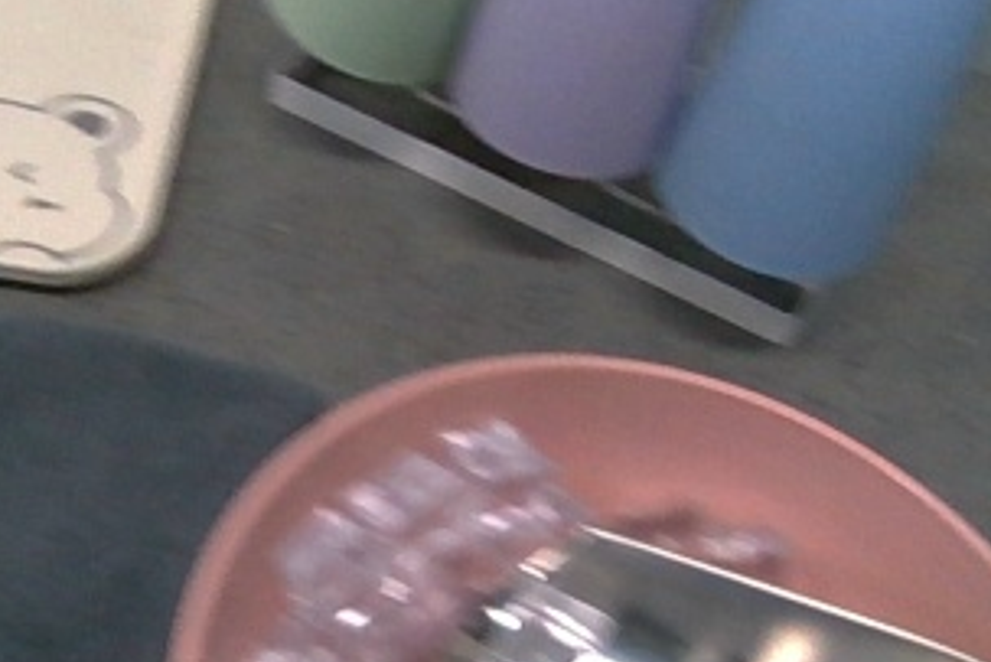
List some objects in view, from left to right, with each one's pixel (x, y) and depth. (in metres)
- clear plastic ice cube: [415, 494]; 0.307 m
- clear plastic ice cube: [490, 451]; 0.314 m
- cup rack: [617, 226]; 0.487 m

